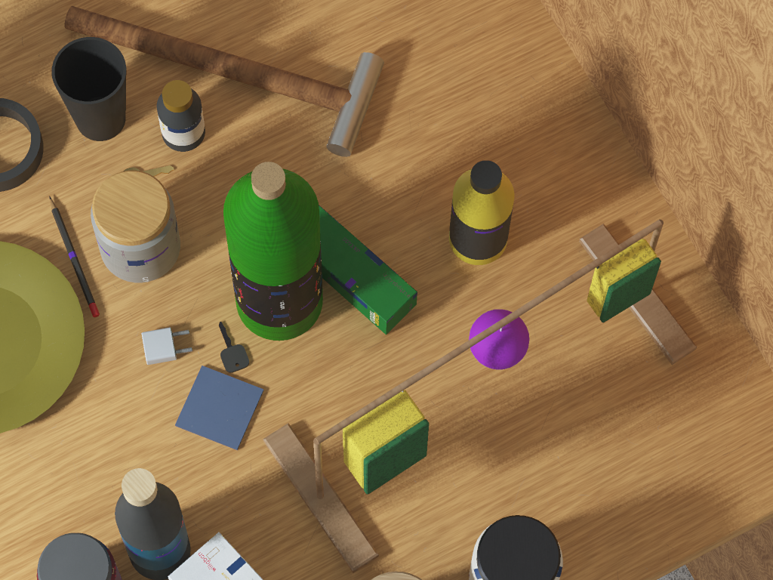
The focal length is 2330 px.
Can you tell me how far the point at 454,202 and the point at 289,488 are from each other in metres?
0.32

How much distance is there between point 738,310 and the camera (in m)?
2.34

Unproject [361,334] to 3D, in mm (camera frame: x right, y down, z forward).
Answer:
(-25, 45, 2342)

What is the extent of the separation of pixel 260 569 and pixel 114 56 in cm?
53.3

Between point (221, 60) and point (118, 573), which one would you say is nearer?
point (118, 573)

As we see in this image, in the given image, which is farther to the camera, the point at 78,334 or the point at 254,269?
the point at 78,334

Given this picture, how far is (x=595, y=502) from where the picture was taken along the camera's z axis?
2.28m

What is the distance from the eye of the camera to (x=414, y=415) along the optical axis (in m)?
2.12

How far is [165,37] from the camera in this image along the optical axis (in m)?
2.43

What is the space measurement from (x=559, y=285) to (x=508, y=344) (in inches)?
2.85

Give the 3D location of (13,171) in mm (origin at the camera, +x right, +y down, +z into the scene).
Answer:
(-380, -121, 2375)

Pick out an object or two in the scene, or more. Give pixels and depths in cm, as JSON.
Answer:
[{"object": "sponge", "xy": [386, 442], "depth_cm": 211.5}, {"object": "ball", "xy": [500, 342], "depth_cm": 215.9}]

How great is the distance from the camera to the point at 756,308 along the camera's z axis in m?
2.29

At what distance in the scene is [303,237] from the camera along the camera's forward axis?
2.12m

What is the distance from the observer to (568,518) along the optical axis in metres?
2.28

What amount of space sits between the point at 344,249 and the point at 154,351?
21.5cm

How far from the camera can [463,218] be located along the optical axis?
227.2 centimetres
